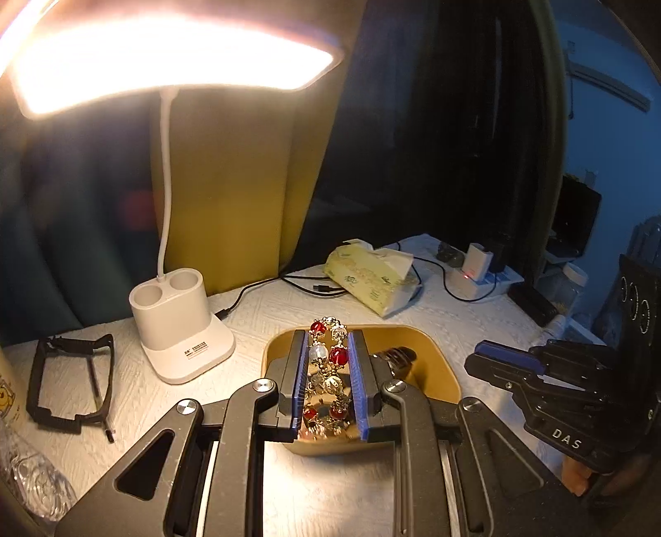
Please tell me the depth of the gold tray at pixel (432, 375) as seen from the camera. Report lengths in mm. 222 millimetres.
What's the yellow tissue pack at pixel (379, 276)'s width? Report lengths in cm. 8.5 centimetres.
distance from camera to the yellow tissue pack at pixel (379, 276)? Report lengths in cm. 33.6 centimetres.
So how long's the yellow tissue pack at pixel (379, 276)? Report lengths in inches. 5.0 inches.
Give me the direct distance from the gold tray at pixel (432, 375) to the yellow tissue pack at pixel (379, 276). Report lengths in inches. 6.0 inches.
